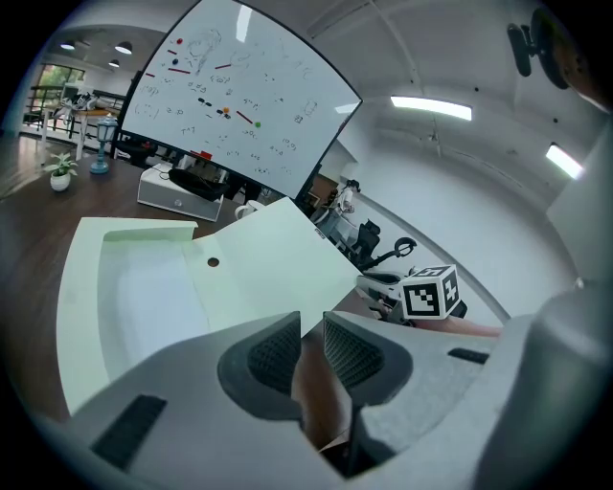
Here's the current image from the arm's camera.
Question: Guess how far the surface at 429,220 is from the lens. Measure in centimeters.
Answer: 222.0

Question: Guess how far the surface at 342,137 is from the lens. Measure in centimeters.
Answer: 279.3

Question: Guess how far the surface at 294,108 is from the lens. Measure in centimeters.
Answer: 64.8

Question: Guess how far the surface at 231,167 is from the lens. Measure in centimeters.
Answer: 71.2

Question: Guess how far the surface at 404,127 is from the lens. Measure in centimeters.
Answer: 235.5

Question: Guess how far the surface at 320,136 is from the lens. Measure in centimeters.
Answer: 81.0

